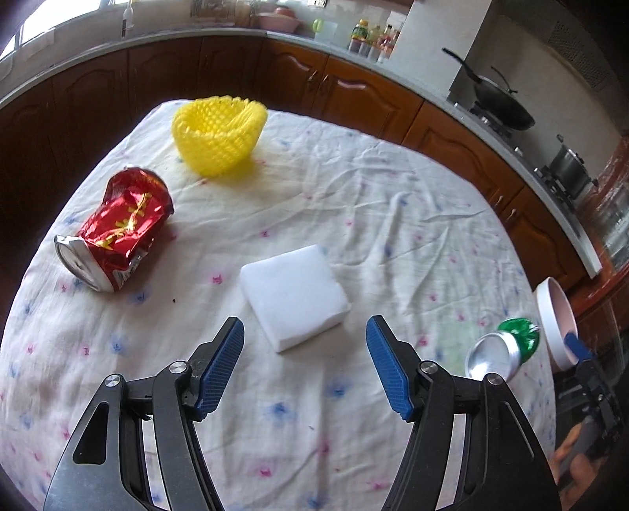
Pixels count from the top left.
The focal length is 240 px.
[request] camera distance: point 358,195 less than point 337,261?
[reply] Nope
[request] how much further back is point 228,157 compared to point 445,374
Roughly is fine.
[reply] 14 cm
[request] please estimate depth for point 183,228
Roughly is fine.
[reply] 18 cm
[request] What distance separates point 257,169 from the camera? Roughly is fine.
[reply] 25 cm
